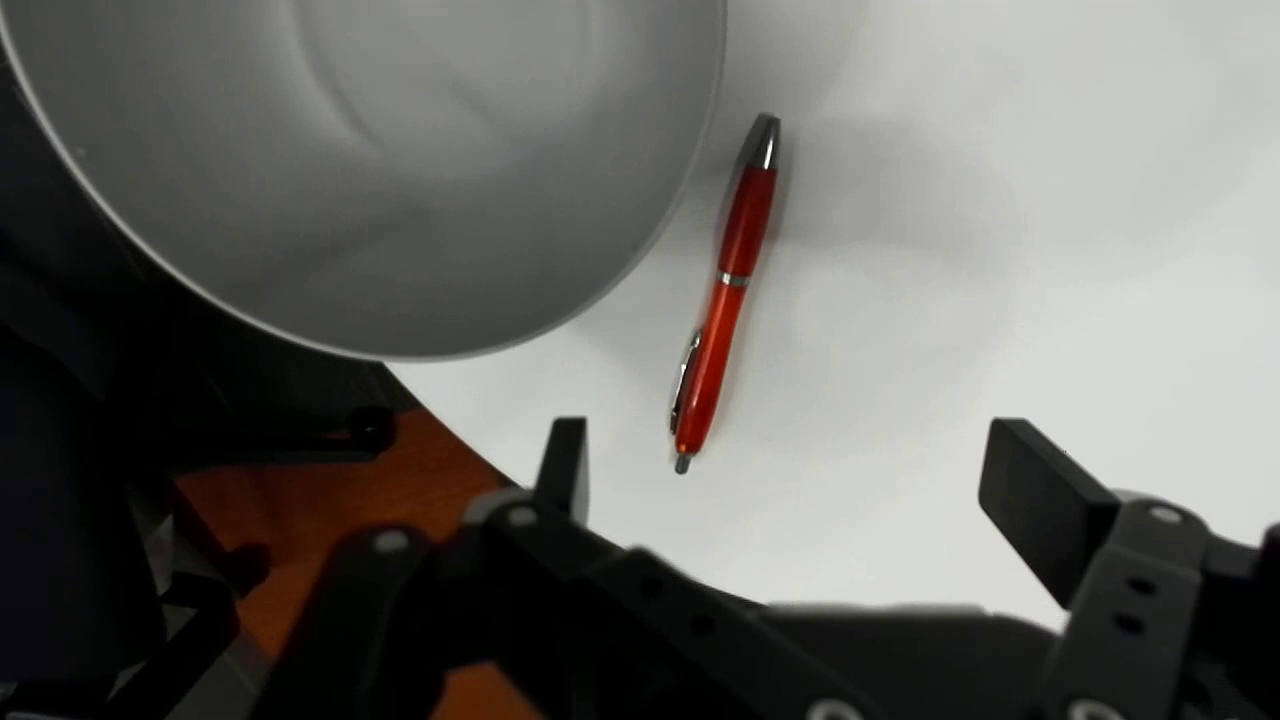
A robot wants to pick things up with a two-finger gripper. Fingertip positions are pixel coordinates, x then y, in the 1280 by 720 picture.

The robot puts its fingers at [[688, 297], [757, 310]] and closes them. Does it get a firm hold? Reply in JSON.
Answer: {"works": true}

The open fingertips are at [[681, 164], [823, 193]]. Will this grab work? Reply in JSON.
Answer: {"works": false, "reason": "off_balance"}

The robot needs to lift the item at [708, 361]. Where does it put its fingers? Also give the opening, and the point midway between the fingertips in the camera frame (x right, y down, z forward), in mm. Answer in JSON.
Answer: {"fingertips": [[674, 300], [764, 321]], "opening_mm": 35, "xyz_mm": [27, -19, 271]}

